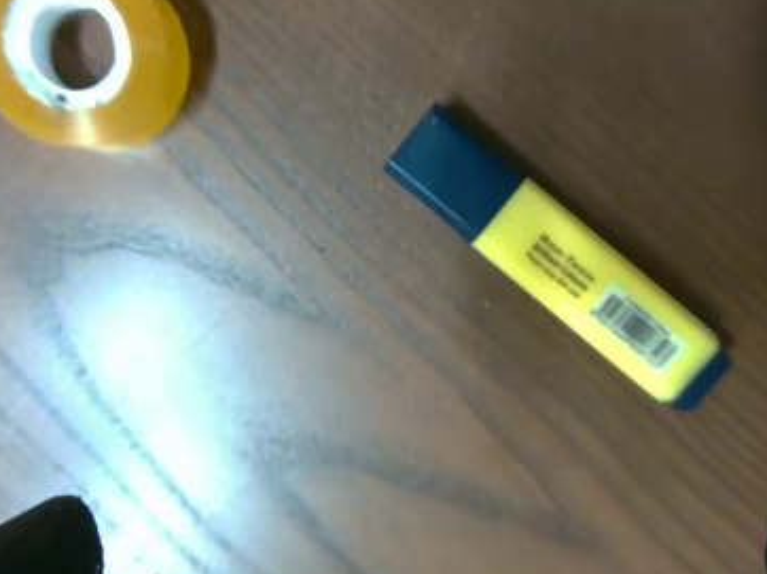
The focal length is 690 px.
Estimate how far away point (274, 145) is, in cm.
20.6
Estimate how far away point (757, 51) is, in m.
0.202
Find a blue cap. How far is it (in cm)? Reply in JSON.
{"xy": [465, 183], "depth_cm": 19.2}
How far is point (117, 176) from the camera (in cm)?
20.8
